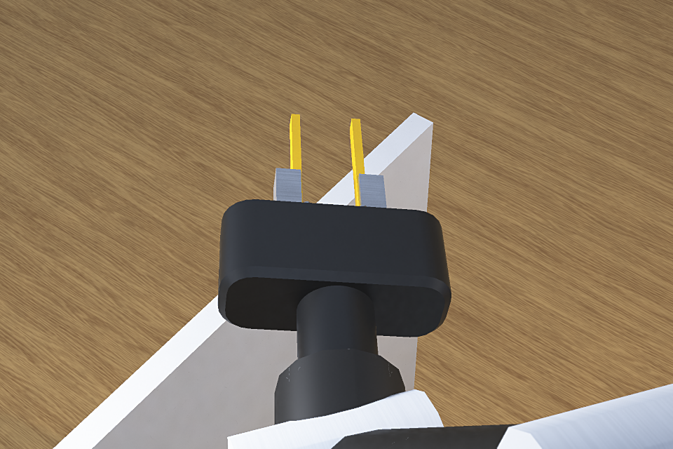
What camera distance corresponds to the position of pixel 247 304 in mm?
683

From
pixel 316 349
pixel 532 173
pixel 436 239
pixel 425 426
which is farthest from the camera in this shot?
pixel 532 173

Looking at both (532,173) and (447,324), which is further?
(532,173)

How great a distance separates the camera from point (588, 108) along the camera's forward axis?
89.13 inches

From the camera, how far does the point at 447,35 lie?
94.93 inches

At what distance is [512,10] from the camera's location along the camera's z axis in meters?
2.464

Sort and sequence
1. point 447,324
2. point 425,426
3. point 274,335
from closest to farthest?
point 425,426
point 274,335
point 447,324

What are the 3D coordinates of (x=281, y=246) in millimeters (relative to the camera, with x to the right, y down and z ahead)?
(-31, 13, 681)

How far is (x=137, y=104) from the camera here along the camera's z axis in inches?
89.72

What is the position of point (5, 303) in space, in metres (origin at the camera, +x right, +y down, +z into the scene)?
(-0.542, 0.129, 1.959)

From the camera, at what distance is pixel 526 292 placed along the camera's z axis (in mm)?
1967

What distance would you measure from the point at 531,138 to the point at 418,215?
153.5 cm

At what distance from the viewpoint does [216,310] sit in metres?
0.858

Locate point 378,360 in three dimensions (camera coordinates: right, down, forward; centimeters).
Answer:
(2.2, 7.1, 62.4)

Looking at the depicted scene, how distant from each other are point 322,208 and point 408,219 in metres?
0.051

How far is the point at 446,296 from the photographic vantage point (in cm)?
68.8

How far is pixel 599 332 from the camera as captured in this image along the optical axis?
6.273 ft

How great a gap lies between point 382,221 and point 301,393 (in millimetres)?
138

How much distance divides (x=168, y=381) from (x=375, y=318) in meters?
0.196

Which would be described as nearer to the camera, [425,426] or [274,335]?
[425,426]

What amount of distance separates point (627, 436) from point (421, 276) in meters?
0.333

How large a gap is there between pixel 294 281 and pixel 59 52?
1829mm
